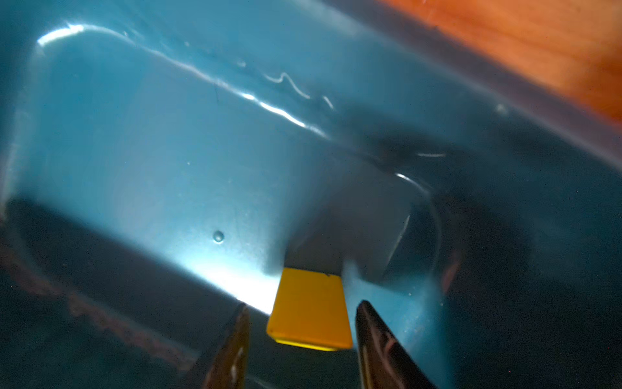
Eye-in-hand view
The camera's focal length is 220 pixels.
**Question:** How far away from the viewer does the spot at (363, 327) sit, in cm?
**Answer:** 8.7 cm

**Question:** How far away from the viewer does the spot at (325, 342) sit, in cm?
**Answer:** 8.2 cm

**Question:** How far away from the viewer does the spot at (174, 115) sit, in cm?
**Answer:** 10.6 cm

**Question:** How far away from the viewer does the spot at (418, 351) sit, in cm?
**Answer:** 10.8 cm

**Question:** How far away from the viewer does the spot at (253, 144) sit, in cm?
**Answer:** 10.5 cm

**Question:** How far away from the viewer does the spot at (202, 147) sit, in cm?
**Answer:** 10.8 cm

